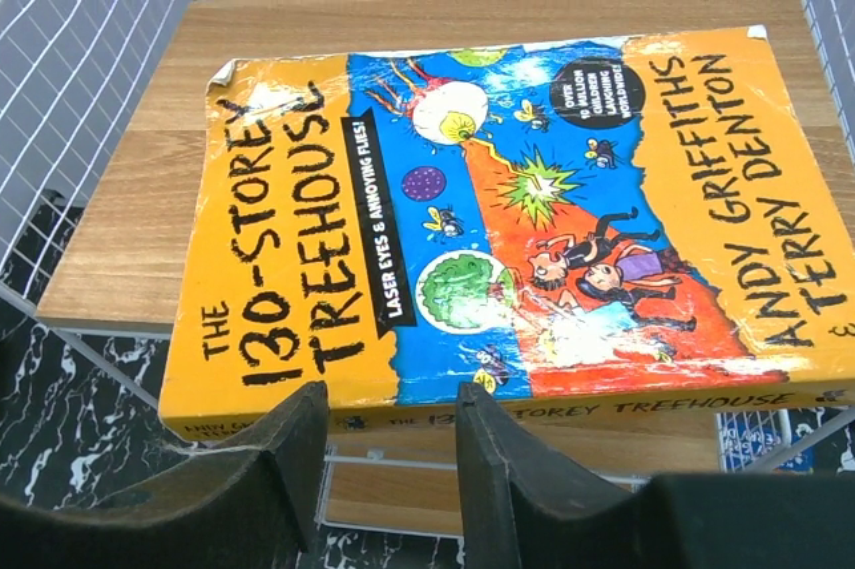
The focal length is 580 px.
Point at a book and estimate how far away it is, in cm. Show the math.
Pixel: (531, 220)
Endpoints: (187, 257), (839, 215)
Span in the image = √((839 − 187)² + (257 − 215)²) = 653 px
Real span ≈ 19.7 cm
Depth = focal length × real span / span in the image = 580 × 19.7 / 653 = 17.5 cm
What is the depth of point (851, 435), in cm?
54.7
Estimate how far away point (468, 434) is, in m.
0.11
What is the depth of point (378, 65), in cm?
21.1
